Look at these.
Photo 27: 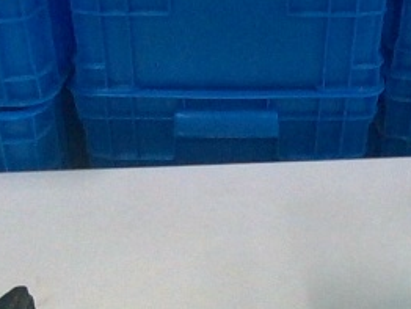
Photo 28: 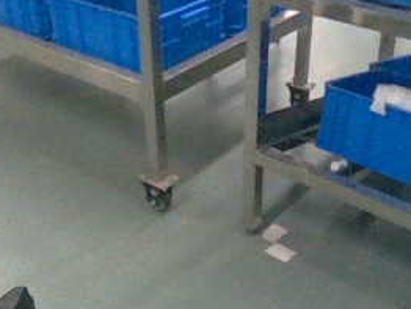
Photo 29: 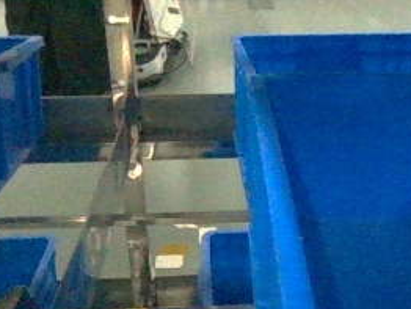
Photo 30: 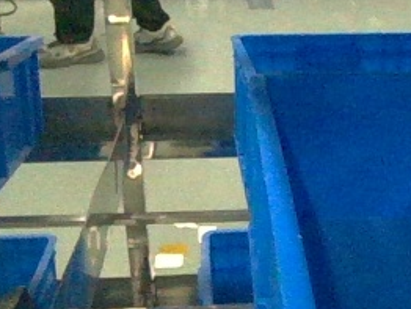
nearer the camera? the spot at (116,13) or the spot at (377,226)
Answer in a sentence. When the spot at (116,13) and the spot at (377,226) are compared by distance to the camera, the closer is the spot at (377,226).
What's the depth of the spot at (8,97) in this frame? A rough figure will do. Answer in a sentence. The picture puts the spot at (8,97) at a depth of 856 millimeters.
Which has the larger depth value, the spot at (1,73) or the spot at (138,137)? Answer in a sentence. In terms of distance to the camera, between the spot at (1,73) and the spot at (138,137) the larger belongs to the spot at (138,137).
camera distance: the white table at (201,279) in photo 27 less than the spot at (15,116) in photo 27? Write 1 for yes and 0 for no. 1
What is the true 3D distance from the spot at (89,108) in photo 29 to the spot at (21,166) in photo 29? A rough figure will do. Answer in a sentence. The distance from the spot at (89,108) in photo 29 to the spot at (21,166) in photo 29 is 138 millimeters.
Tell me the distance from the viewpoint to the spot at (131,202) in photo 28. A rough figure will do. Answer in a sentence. The spot at (131,202) in photo 28 appears at a camera distance of 1818 millimeters.
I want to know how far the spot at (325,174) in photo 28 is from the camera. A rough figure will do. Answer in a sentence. From where the picture was taken, the spot at (325,174) in photo 28 is about 1455 millimeters away.
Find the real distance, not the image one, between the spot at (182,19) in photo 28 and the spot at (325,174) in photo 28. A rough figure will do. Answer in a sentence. The spot at (182,19) in photo 28 and the spot at (325,174) in photo 28 sit about 549 millimeters from each other.
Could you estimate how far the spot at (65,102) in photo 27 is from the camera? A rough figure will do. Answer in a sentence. The camera's distance to the spot at (65,102) in photo 27 comes out to 634 millimeters.
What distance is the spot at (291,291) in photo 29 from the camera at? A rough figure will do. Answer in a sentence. The picture puts the spot at (291,291) in photo 29 at a depth of 286 millimeters.
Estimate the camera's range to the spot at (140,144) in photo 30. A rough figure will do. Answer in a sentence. From the lens, the spot at (140,144) in photo 30 is about 1041 millimeters away.
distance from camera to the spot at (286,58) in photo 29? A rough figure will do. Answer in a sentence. The spot at (286,58) in photo 29 sits 996 millimeters from the camera.
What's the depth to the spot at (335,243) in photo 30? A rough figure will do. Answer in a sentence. The camera depth at the spot at (335,243) in photo 30 is 625 millimeters.
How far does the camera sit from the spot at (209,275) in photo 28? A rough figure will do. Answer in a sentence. The camera's distance to the spot at (209,275) in photo 28 comes out to 1550 millimeters.
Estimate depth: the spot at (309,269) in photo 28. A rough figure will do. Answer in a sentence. The range from the camera to the spot at (309,269) in photo 28 is 1561 millimeters.
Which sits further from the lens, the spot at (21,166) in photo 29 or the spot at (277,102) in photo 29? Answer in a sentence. Checking the spot at (277,102) in photo 29 against the spot at (21,166) in photo 29, the farther from the camera turns out to be the spot at (21,166) in photo 29.
